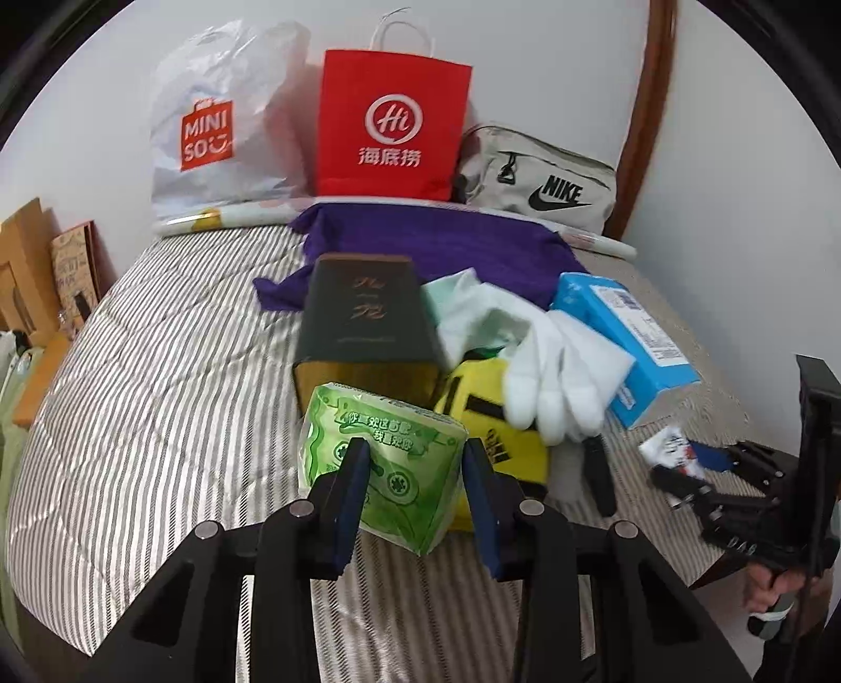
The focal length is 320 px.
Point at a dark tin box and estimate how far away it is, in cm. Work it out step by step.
Pixel: (365, 328)
Edges: (298, 335), (434, 327)
Apparent span = sqrt((434 - 298)**2 + (335 - 327)**2) = 136 px
Actual span ~ 7.7 cm
Distance = focal length * actual span / apparent span = 320 * 7.7 / 136 = 18.1 cm
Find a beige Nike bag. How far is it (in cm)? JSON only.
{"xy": [535, 179], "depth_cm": 46.5}
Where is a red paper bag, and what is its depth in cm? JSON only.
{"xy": [391, 126], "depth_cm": 39.2}
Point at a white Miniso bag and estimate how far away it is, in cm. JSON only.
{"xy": [211, 132], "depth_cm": 28.0}
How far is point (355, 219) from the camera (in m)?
0.391
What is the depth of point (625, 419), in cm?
22.8
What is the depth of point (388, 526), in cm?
10.7
